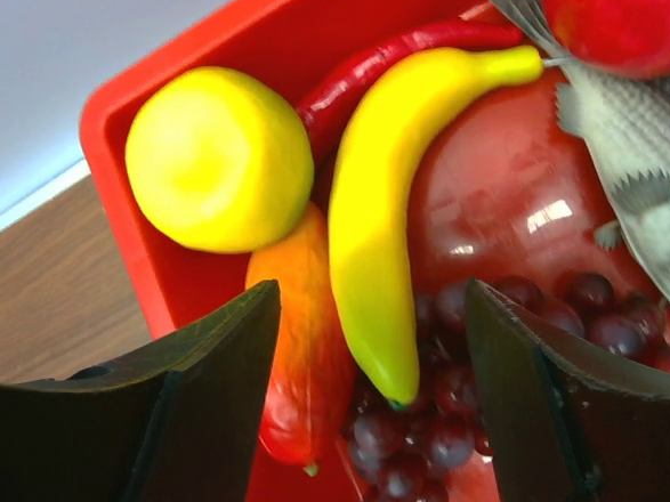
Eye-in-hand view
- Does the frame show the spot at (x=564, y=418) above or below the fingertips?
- The spot at (x=564, y=418) appears below the fingertips in the frame.
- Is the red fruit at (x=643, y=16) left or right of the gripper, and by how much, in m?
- From here, 0.095m right.
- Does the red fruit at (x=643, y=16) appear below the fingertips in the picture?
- No.
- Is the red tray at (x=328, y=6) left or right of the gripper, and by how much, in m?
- From here, 0.017m left.
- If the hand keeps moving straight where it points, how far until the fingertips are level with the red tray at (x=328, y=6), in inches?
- Approximately 3.9in.
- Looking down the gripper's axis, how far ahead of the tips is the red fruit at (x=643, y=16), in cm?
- Around 7.6cm to go.
